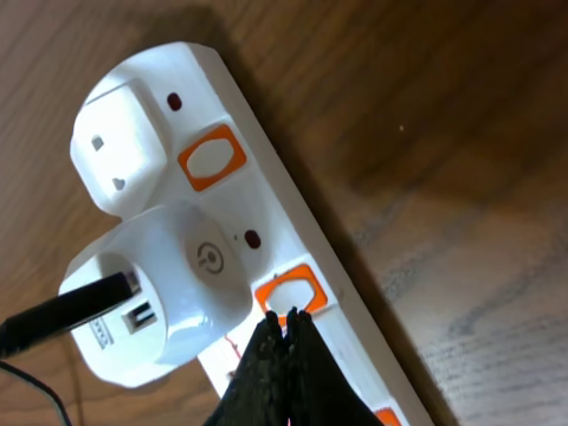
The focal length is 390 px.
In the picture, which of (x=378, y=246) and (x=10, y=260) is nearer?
(x=378, y=246)

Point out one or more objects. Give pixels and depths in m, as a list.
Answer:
- white adapter [163, 295]: 0.105 m

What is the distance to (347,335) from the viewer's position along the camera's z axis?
0.424ft

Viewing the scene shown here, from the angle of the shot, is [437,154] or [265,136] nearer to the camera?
[437,154]

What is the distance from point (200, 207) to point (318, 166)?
45mm

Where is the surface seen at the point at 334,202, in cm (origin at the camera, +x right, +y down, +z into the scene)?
(1.8, -0.4, 14.2)

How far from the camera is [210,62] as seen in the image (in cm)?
13.8

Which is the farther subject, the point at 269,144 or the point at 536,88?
the point at 269,144

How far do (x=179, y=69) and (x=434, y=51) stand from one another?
84 mm

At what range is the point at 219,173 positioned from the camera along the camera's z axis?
0.433 feet

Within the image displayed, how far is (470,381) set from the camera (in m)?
0.133

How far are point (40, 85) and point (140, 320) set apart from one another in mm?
166

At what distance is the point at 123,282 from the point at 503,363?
0.400 feet

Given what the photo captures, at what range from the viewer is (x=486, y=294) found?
12.6cm

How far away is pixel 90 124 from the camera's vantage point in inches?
5.83

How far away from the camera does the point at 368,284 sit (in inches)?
5.59

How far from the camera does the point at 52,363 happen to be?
26.1 centimetres

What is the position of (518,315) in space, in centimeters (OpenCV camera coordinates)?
(7.4, 3.2, 12.2)
